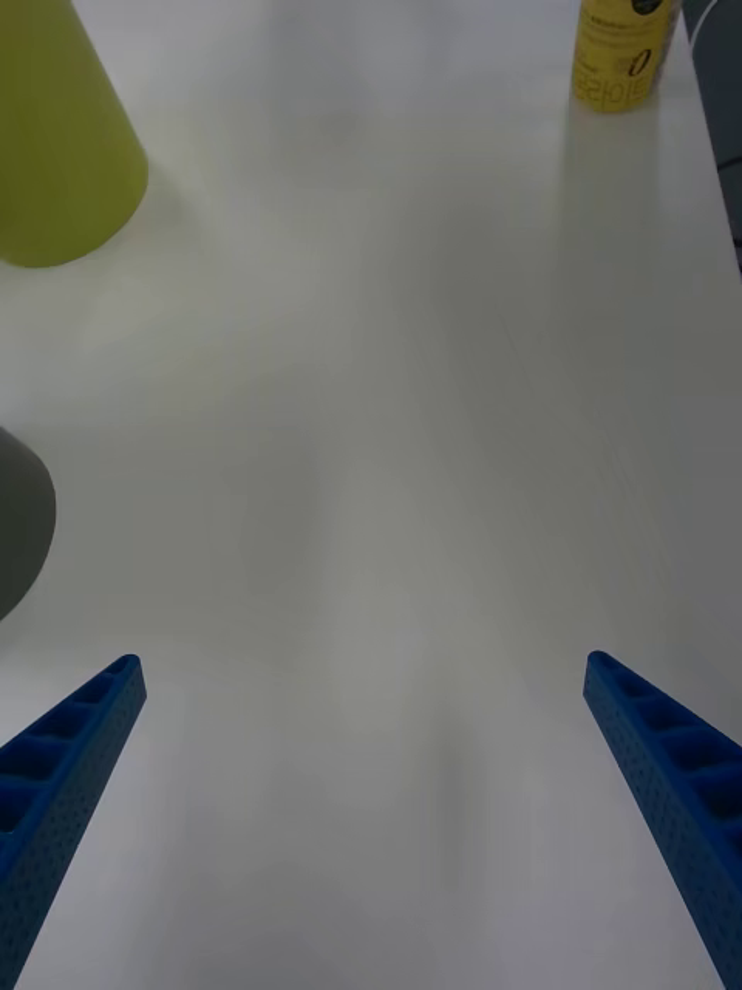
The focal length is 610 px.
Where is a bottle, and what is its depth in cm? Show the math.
Position in the image: (614, 53)
Edge pixels: (575, 49), (664, 57)
Apparent size = √((664 − 575)² + (57 − 49)²) = 89 px
Actual size ≈ 5.9 cm
Depth = focal length × actual size / apparent size = 610 × 5.9 / 89 = 40.4 cm
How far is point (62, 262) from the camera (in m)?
0.494
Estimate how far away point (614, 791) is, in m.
0.299
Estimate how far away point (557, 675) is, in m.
0.319
